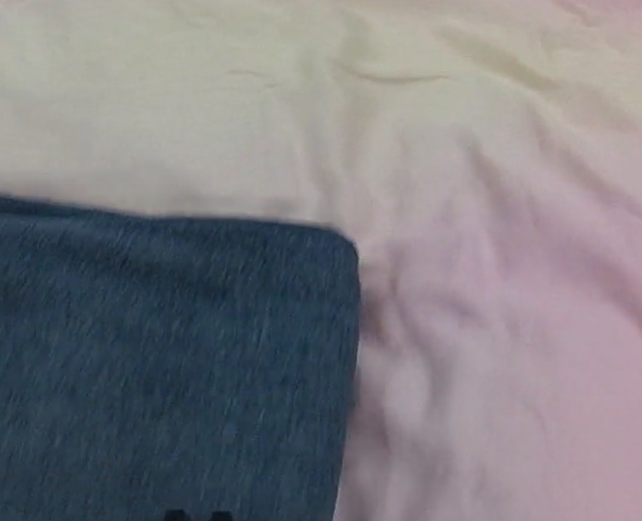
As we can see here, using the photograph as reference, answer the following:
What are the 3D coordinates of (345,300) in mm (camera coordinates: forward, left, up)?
(174, -7, -11)

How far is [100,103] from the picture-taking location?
263 mm

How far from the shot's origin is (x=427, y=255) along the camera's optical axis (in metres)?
0.223

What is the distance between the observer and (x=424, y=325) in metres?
0.202

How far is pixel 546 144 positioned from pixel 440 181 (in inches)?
2.40

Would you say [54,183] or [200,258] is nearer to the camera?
[200,258]

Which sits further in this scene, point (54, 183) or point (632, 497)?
point (54, 183)

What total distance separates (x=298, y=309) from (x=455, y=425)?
6.0 centimetres

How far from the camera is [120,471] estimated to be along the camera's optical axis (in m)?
0.134

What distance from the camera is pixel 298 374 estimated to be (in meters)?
0.155

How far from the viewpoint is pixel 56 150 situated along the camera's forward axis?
0.243 metres

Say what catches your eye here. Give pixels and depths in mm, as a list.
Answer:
- pink-and-cream duvet (461,154): 259 mm
- folded jeans (13,364): 147 mm

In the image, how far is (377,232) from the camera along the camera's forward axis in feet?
0.755

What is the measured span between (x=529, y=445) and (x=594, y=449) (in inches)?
0.90

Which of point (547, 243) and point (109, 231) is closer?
point (109, 231)

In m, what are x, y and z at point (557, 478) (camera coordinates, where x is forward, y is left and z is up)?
(0.167, -0.073, -0.061)

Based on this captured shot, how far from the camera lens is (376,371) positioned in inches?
7.54

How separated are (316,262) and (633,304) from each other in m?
0.122
